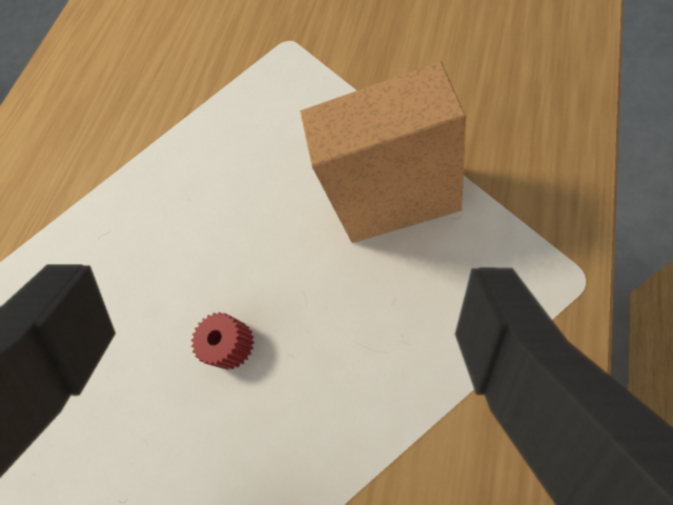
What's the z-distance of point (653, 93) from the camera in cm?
The distance between the lens and point (653, 93) is 124.1cm.
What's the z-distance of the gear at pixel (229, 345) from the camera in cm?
The distance between the lens and the gear at pixel (229, 345) is 24.1cm.
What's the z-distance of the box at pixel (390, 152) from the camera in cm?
The distance between the lens and the box at pixel (390, 152) is 19.5cm.
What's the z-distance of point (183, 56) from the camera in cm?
The distance between the lens and point (183, 56) is 39.5cm.
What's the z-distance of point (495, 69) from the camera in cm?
The distance between the lens and point (495, 69) is 29.9cm.
